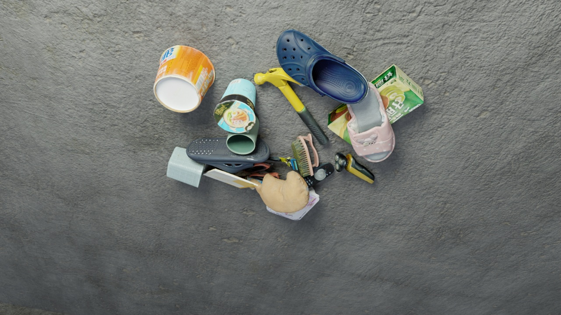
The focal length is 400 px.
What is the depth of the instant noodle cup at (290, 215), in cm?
140.6
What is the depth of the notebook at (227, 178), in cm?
131.8
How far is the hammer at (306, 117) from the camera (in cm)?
111.1
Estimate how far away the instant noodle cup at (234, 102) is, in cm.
107.2
